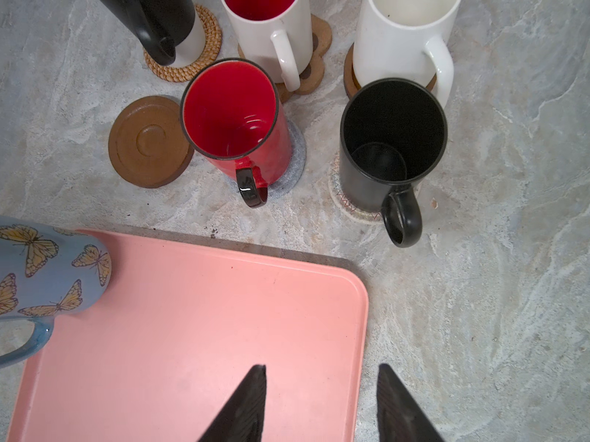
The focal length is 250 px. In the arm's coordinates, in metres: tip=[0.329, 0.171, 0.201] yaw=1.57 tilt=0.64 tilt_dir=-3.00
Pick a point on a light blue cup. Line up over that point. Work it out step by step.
Light blue cup: pixel (39, 275)
Where the gripper would land: (330, 316)
Gap right in the image ≈ -0.249 m
Gap up in the image ≈ 0.043 m
Image right, in the arm's axes = (cos(yaw), sin(yaw)) = (cos(1.57), sin(1.57)) = (0.001, 1.000)
Image up, in the arm's axes = (-sin(yaw), cos(yaw)) = (-1.000, 0.001)
Move = gap right × image right + gap up × image up = -0.249 × (0.001, 1.000) + 0.043 × (-1.000, 0.001) = (-0.043, -0.249) m
Target = tip + move = (0.329, 0.171) + (-0.043, -0.249) = (0.286, -0.078) m
Distance to move = √((-0.043)² + (-0.249)²) = 0.253 m
Lined up to begin with (within 0.02 m)? 0.253 ≥ 0.02, so no
